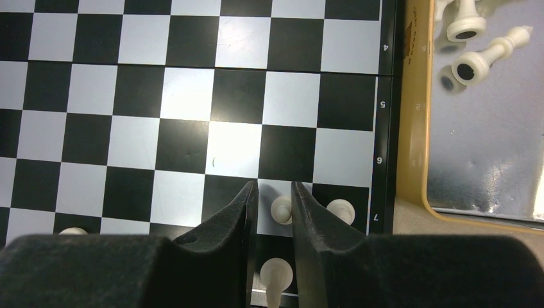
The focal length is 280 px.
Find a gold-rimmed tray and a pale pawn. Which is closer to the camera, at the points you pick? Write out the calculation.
Gold-rimmed tray: pixel (417, 128), depth ≈ 13.1 cm
Pale pawn: pixel (280, 210), depth ≈ 15.5 cm
Comparison: 13.1 < 15.5
Closer: gold-rimmed tray
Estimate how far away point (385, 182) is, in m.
0.15
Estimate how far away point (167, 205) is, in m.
0.17
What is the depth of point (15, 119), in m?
0.18
